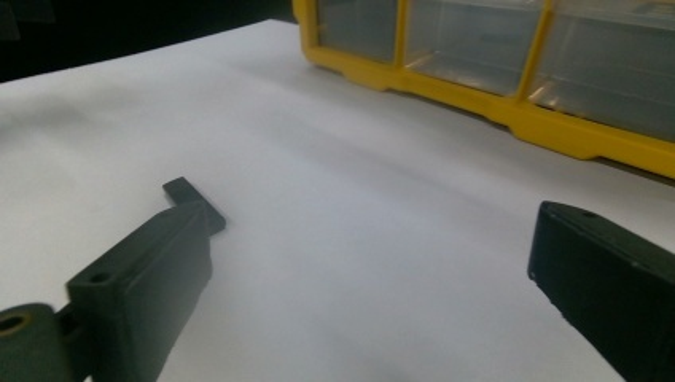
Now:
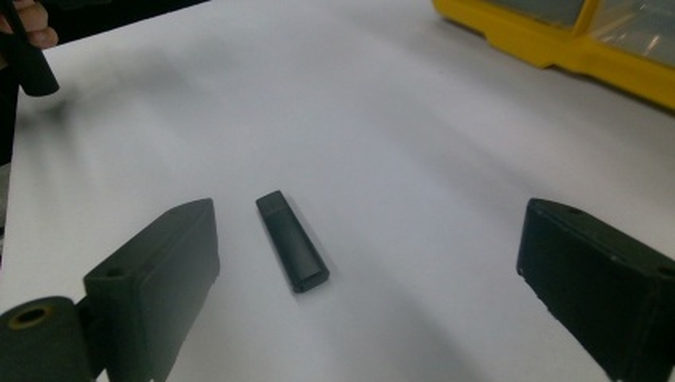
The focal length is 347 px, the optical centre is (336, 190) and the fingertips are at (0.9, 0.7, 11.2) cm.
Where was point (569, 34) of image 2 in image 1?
[391, 66]
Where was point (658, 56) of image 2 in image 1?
[443, 76]
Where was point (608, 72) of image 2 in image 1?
[419, 88]
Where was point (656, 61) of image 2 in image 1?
[442, 79]
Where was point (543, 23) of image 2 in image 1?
[377, 61]
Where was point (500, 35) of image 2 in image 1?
[352, 72]
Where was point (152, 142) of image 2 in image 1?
[56, 161]
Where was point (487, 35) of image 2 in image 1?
[344, 73]
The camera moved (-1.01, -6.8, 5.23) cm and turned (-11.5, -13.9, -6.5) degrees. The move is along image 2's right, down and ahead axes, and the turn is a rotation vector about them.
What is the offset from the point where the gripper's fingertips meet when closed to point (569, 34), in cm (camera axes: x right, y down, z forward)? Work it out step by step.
In image 1: (391, 66)
Lens distortion: small
With the camera's turn undone = (391, 66) rotated by (11.5, 13.9, 6.5) degrees = (515, -21)
Parallax in y = -21 - 34 = -55 px
Pixels from centre = -21 - 190 = -211 px
Depth = (focal length * move down - pixels from centre * move ahead) / parallax = (347 * (-6.8) - (-211) * 5.23) / (-55) = (-2359.6 - (-1103.53)) / (-55) = -1256.07 / (-55) = 22.8 cm
Right of the camera: about 15.4 cm
Down from the camera: about -10.4 cm
From the fingertips = (right, down, depth) - fingertips = (15.4, -10.4, 22.8) - (0.9, 0.7, 11.2) = (14.5, -11.1, 11.6) cm
Would the fingertips close on that exact spot? no
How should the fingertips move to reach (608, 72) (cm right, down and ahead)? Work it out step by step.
In image 1: (419, 88)
Lens distortion: small
With the camera's turn undone = (419, 88) rotated by (11.5, 13.9, 6.5) degrees = (546, 8)
Parallax in y = 8 - 72 = -64 px
Pixels from centre = 8 - 190 = -182 px
Depth = (focal length * move down - pixels from centre * move ahead) / parallax = (347 * (-6.8) - (-182) * 5.23) / (-64) = (-2359.6 - (-951.86)) / (-64) = -1407.74 / (-64) = 22.0 cm
Right of the camera: about 17.4 cm
Down from the camera: about -7.6 cm
From the fingertips = (right, down, depth) - fingertips = (17.4, -7.6, 22.0) - (0.9, 0.7, 11.2) = (16.5, -8.3, 10.8) cm
Would the fingertips close on that exact spot? no
